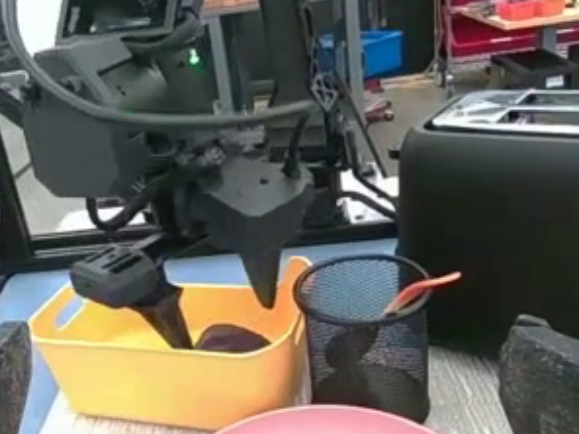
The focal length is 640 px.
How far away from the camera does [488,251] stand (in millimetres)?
445

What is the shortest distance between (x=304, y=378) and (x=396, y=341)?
0.333 feet

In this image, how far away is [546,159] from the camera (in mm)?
402

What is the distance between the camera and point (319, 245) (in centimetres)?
70.3

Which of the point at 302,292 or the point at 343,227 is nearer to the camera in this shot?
the point at 302,292

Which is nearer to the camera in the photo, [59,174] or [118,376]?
[59,174]

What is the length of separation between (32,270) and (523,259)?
53.0 centimetres

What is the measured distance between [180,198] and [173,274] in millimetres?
297

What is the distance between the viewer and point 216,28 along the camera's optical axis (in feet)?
8.79

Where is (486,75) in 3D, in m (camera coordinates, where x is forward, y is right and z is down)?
(3.716, 1.074, -0.788)

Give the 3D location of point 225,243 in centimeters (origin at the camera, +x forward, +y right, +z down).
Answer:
(39.4, -4.1, 1.7)

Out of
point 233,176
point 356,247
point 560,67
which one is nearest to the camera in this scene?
point 233,176

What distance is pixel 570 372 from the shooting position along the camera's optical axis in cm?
9.1

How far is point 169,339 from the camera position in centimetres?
42.2

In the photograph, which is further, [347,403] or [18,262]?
[18,262]

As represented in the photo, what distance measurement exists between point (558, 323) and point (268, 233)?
20.7cm

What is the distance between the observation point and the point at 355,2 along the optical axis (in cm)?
272.5

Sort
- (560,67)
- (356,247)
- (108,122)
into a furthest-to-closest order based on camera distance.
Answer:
(560,67), (356,247), (108,122)

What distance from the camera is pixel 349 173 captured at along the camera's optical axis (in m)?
0.75

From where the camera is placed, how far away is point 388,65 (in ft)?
11.96

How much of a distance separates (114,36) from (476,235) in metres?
0.27

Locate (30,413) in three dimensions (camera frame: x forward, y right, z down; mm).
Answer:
(469, -205, 156)

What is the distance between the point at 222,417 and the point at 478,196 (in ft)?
0.75
